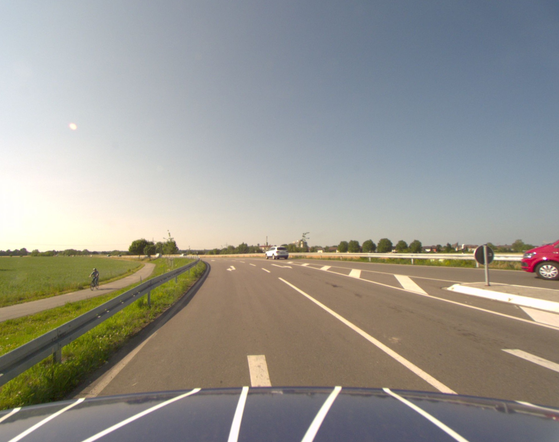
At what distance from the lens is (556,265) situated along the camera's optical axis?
1074 cm

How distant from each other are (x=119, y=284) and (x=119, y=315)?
23168 mm

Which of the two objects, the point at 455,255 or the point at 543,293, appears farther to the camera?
the point at 455,255

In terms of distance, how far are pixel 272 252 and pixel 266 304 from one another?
26.9m

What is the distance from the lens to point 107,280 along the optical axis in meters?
28.8

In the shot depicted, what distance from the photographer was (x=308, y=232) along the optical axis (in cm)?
4569

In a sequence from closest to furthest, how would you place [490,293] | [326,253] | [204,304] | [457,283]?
1. [204,304]
2. [490,293]
3. [457,283]
4. [326,253]

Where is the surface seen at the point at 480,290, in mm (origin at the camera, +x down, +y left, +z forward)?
(2149, -5997, 8923)

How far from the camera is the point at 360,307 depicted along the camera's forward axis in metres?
7.48

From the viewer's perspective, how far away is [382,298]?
8.53 metres

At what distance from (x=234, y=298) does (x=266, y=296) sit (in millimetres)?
1118

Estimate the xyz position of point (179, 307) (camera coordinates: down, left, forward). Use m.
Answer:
(2.54, 2.96, 7.53)

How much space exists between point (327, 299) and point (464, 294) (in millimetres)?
4030

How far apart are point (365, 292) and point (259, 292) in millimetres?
3734

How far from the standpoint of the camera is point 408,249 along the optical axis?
41.4 metres

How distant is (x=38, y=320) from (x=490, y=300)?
14696 mm

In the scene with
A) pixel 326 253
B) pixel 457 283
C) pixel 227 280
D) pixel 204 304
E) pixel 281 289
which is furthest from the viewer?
pixel 326 253

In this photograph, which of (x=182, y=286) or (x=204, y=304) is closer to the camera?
(x=204, y=304)

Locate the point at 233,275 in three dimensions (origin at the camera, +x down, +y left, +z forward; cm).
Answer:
(328, 287, 1616)

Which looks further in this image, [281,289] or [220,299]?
[281,289]

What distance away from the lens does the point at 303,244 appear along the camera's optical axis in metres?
46.8

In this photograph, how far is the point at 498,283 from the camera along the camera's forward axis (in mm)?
11221

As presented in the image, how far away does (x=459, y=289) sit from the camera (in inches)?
366
